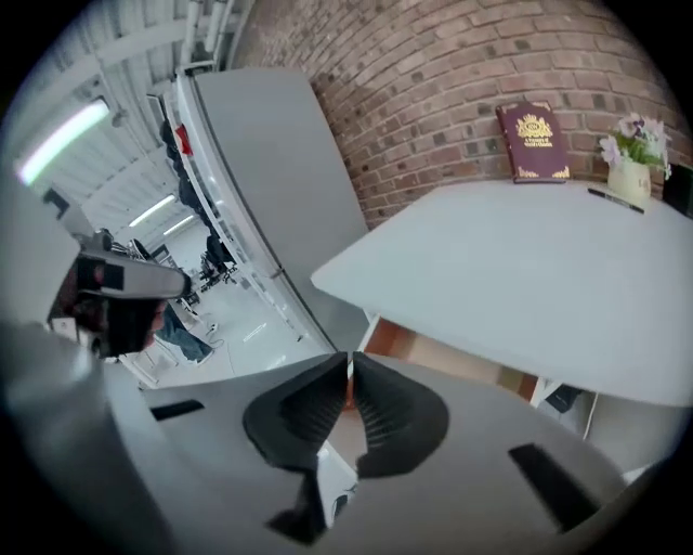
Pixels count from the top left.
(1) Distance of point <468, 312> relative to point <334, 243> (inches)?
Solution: 25.2
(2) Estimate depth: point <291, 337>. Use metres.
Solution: 1.285
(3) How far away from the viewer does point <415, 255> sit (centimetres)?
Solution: 20.5
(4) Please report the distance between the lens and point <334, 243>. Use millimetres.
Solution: 708
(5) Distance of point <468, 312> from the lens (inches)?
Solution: 4.2
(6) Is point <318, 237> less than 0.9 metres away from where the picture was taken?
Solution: yes
